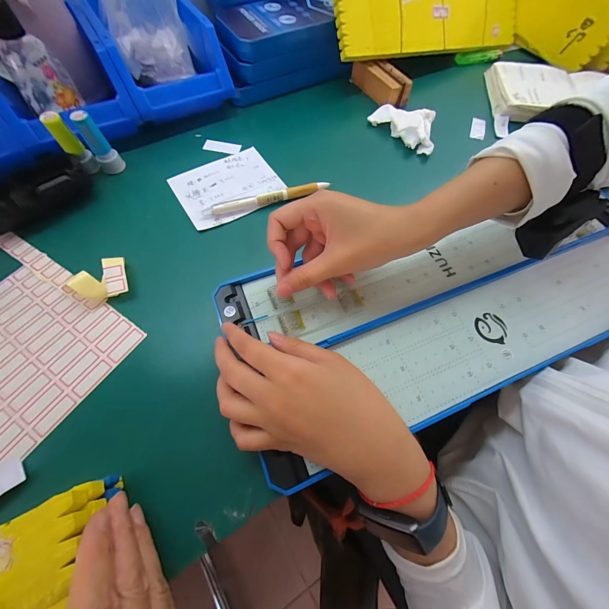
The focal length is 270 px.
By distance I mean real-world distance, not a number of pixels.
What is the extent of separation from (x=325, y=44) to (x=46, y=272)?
0.450 m

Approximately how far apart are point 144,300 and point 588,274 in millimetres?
443

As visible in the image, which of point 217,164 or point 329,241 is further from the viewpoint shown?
point 217,164

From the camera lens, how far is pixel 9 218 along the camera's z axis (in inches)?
10.41

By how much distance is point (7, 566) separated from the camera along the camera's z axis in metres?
0.134

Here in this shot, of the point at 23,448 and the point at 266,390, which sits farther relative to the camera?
the point at 23,448

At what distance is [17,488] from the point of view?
18.5cm

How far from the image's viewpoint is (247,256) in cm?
29.1

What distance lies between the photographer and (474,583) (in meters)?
0.191

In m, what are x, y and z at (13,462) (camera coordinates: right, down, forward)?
(-0.210, 0.114, 0.194)

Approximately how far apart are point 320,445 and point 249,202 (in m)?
0.250

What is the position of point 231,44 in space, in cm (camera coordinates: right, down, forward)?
(-9.5, -33.7, 35.0)

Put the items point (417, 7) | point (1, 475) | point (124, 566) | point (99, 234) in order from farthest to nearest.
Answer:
point (417, 7), point (99, 234), point (1, 475), point (124, 566)

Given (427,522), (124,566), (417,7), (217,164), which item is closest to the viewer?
(124,566)

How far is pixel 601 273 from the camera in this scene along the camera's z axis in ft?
0.904

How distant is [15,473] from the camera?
7.46 inches

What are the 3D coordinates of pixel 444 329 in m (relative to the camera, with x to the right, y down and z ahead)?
(0.127, 0.023, 0.245)

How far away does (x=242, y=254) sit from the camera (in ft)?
0.956

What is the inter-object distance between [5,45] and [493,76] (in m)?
0.629

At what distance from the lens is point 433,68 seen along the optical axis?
1.446 feet

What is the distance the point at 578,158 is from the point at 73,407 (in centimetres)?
42.9

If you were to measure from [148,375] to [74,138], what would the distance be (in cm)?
27.0

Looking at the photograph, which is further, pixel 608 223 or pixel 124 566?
pixel 608 223
